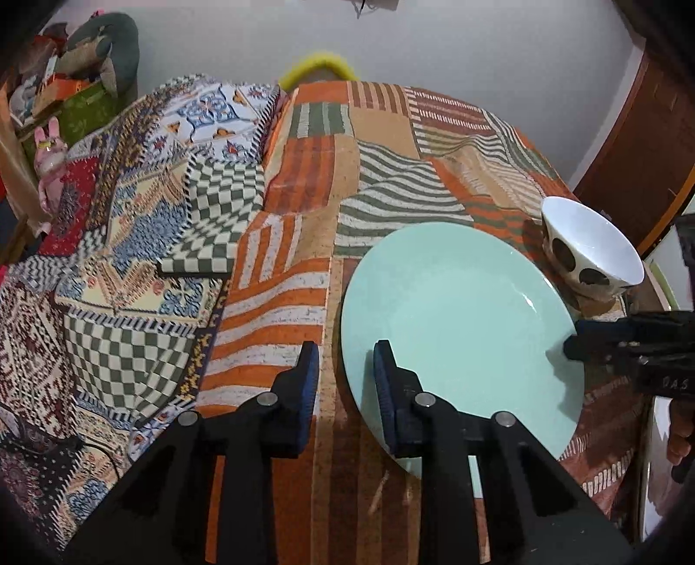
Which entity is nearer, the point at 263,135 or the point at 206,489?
the point at 206,489

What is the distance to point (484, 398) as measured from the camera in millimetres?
129

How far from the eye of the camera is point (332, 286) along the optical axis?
160 mm

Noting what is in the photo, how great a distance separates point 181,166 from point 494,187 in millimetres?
410

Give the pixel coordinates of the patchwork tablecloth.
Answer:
(382, 144)

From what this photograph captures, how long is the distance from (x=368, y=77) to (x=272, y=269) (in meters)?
1.24

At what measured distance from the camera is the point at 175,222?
275mm

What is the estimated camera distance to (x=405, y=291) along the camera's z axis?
0.506 ft

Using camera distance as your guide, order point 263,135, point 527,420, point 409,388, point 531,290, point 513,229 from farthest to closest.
point 263,135 > point 513,229 > point 531,290 > point 527,420 > point 409,388

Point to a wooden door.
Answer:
(630, 144)

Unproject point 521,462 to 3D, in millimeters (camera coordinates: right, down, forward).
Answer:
(44, 47, 46)

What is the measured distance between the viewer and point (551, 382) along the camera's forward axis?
0.13 meters

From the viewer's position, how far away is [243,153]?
1.124 ft

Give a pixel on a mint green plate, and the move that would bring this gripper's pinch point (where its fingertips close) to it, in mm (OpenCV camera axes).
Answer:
(461, 317), offset (71, -12, 26)

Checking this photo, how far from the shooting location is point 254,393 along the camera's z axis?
0.12m

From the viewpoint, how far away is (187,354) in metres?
0.20

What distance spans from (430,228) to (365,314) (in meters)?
0.08

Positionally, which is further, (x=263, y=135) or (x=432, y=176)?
(x=263, y=135)

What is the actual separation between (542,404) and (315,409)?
0.14m

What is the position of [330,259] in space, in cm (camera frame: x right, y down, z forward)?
(-1.1, -1.4, 17.4)
